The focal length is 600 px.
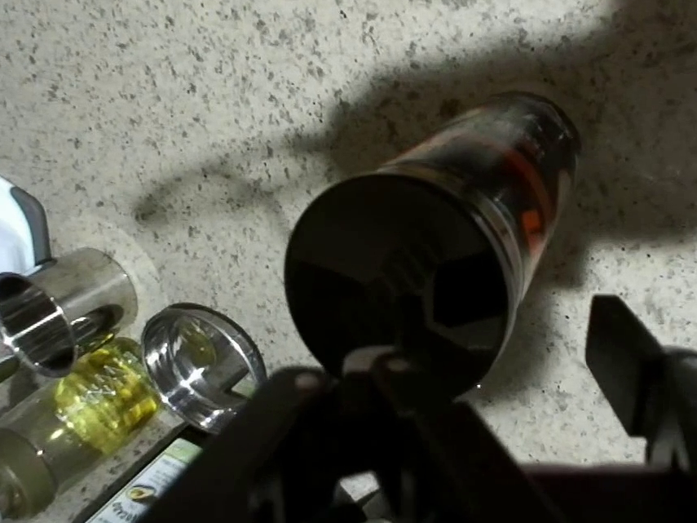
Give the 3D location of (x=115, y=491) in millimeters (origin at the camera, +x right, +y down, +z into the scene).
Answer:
(-221, 219, 588)

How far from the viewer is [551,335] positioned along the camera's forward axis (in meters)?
0.411

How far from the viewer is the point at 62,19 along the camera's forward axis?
501 millimetres

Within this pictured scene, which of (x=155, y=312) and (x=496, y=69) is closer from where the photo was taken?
(x=496, y=69)

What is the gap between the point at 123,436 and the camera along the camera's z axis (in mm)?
589

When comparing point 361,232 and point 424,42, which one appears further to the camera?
point 424,42

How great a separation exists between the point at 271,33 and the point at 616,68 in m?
0.231

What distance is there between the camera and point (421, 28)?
377 millimetres

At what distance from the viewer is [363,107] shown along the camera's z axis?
414mm

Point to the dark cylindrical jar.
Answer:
[521, 161]

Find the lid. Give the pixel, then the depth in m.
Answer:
(391, 231), 0.178 m

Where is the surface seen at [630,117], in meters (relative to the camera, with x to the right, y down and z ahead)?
(0.163, -0.084, 0.335)

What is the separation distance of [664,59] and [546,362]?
214 mm

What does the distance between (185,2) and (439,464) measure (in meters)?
0.438

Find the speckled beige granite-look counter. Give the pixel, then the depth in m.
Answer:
[236, 76], 0.450 m

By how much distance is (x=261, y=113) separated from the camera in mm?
453

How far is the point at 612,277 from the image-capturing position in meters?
0.374

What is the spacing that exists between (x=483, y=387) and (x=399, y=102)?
223mm

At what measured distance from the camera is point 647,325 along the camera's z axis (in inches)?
14.77

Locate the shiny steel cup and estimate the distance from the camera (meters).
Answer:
[88,293], 0.566 meters

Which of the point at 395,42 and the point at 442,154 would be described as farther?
the point at 395,42
